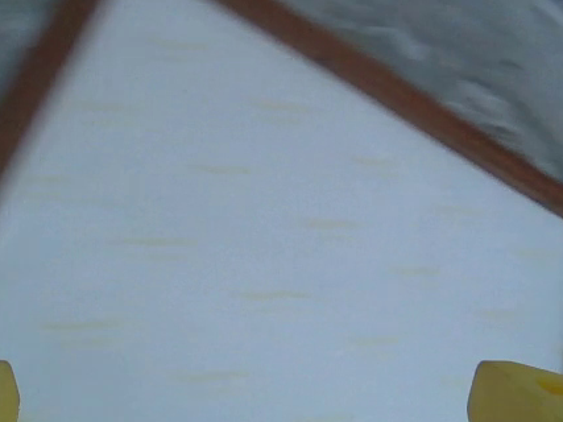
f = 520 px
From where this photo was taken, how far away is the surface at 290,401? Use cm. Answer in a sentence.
The estimated depth of the surface at 290,401 from the camera is 23.6 centimetres.
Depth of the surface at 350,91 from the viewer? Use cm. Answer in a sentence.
Seen from the camera, the surface at 350,91 lies at a depth of 27.9 centimetres.
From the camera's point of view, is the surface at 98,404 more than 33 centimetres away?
no
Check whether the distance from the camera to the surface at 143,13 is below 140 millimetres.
no
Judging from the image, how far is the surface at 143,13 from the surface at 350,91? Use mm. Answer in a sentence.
Measured in 3D, the distance from the surface at 143,13 to the surface at 350,91 is 114 millimetres.
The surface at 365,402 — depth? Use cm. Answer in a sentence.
Seen from the camera, the surface at 365,402 lies at a depth of 25.4 centimetres.
